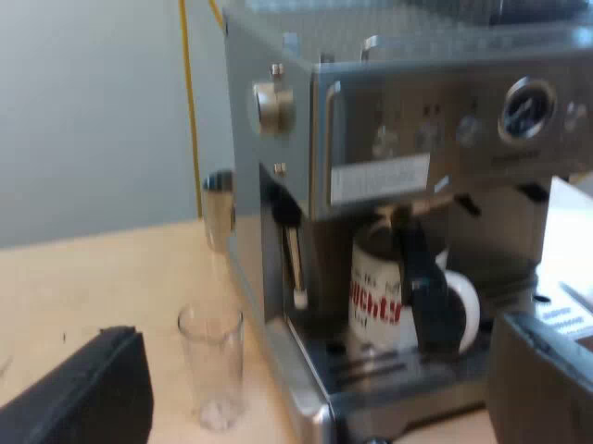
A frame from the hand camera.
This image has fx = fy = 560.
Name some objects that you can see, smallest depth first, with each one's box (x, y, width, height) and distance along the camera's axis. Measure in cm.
- silver espresso machine: [225, 0, 368, 444]; 35.9 cm
- clear drinking glass: [178, 303, 66, 128]; 43.0 cm
- white mug: [348, 221, 132, 132]; 47.8 cm
- stainless steel cup: [202, 170, 32, 83]; 68.9 cm

